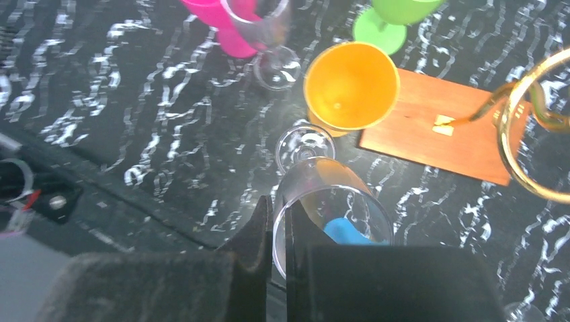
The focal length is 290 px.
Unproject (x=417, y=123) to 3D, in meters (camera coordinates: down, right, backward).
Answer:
(-0.058, 0.185, -0.408)

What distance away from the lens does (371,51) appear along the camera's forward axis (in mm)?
268

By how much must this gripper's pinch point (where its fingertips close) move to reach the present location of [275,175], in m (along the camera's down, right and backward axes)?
(-0.002, -0.013, -0.291)

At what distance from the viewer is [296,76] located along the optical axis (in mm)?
434

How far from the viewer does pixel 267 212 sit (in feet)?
0.381

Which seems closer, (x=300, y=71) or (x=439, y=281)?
(x=439, y=281)

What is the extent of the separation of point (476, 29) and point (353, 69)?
0.253 metres

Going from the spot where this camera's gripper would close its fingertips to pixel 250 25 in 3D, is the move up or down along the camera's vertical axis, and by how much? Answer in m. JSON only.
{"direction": "up", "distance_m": 0.130}

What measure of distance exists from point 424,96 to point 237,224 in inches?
12.96

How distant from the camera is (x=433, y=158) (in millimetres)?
409

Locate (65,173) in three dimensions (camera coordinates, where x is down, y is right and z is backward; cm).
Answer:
(1.5, -35.2, -46.1)

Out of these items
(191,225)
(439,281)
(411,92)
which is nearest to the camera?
(439,281)

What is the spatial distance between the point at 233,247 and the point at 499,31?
513 mm

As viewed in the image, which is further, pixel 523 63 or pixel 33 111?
pixel 33 111

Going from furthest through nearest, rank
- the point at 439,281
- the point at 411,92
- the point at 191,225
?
the point at 191,225 → the point at 411,92 → the point at 439,281

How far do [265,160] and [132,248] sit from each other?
25.4 cm

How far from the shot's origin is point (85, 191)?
460mm

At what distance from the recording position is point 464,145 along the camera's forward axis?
406 mm

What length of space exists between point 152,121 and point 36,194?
22.4 cm

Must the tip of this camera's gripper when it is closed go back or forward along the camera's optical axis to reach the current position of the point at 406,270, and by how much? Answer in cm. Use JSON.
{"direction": "back", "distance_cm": 11.7}

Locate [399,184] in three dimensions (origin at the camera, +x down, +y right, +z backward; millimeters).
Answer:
(31, 169, -430)

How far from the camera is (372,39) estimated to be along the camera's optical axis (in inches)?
16.64

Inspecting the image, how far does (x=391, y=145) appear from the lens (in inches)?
16.18

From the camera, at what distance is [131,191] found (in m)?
0.455

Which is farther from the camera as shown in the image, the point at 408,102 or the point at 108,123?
the point at 108,123

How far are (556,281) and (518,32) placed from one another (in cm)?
36.6

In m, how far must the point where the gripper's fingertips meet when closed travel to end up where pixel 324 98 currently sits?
0.225
